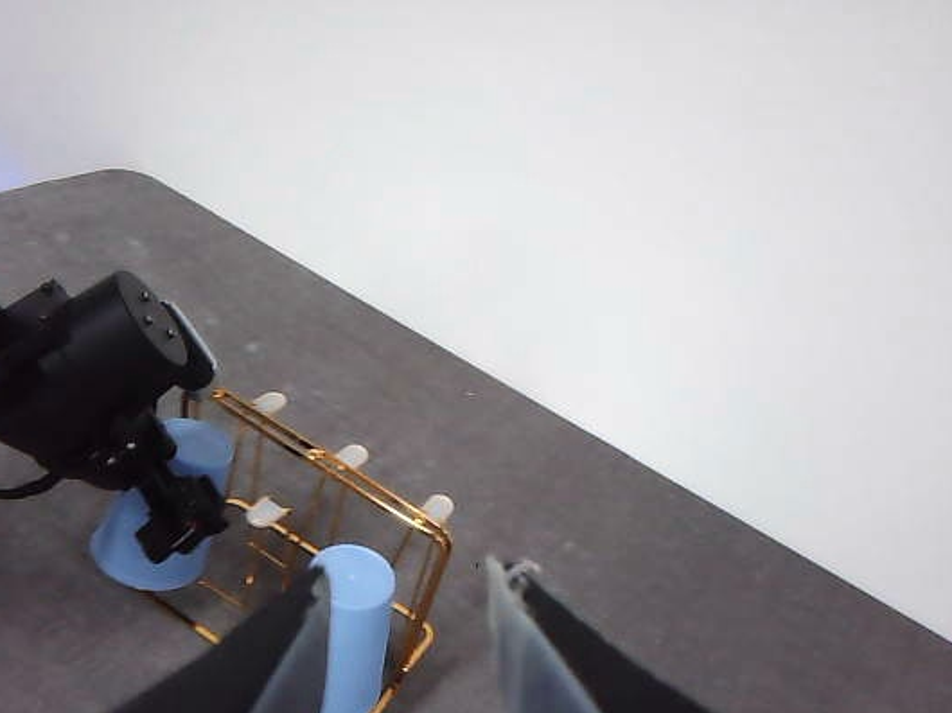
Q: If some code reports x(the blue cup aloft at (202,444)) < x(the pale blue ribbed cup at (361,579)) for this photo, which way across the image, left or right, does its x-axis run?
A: right
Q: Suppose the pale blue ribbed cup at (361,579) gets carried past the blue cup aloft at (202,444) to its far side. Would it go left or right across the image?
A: left
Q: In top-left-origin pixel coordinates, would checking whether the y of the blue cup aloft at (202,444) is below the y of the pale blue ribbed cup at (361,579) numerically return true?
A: yes
